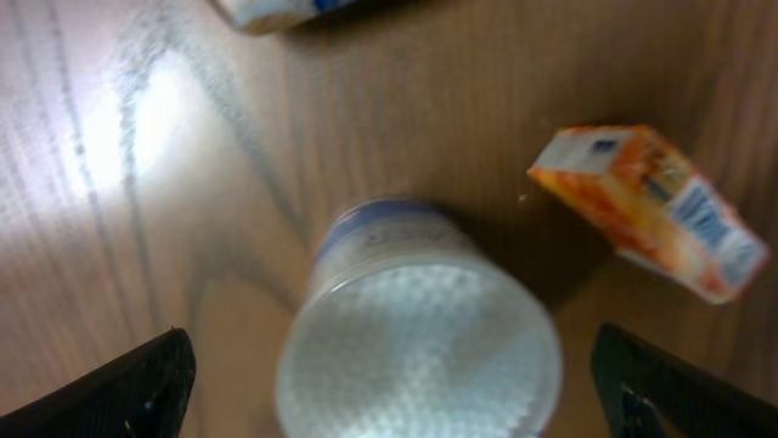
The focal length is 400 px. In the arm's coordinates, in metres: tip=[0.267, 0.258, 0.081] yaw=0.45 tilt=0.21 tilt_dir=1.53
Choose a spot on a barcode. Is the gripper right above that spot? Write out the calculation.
Barcode: at (698, 214)
Where the gripper would land: (380, 336)
Error right in the image ~ 0.111 m
Error up in the image ~ 0.025 m
Image right, in the arm's axes = (cos(yaw), sin(yaw)) = (cos(0.45), sin(0.45)) = (0.900, 0.435)
Image up, in the arm's axes = (-sin(yaw), cos(yaw)) = (-0.435, 0.900)
Move = error right * image right + error up * image up = 0.111 * (0.900, 0.435) + 0.025 * (-0.435, 0.900) = (0.089, 0.071) m
New position = tip + move = (0.267, 0.258) + (0.089, 0.071) = (0.356, 0.329) m
Distance to move = sqrt(0.089**2 + 0.071**2) = 0.114 m
Lined up (within 0.02 m)? 0.114 >= 0.02, so no
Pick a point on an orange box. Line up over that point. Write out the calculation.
Orange box: at (614, 169)
Where the gripper would land: (380, 336)
Error right in the image ~ 0.079 m
Error up in the image ~ 0.041 m
Image right, in the arm's axes = (cos(yaw), sin(yaw)) = (cos(0.45), sin(0.45)) = (0.900, 0.435)
Image up, in the arm's axes = (-sin(yaw), cos(yaw)) = (-0.435, 0.900)
Move = error right * image right + error up * image up = 0.079 * (0.900, 0.435) + 0.041 * (-0.435, 0.900) = (0.053, 0.071) m
New position = tip + move = (0.267, 0.258) + (0.053, 0.071) = (0.320, 0.329) m
Distance to move = sqrt(0.053**2 + 0.071**2) = 0.089 m
Lined up to begin with (within 0.02 m)? 0.089 >= 0.02, so no
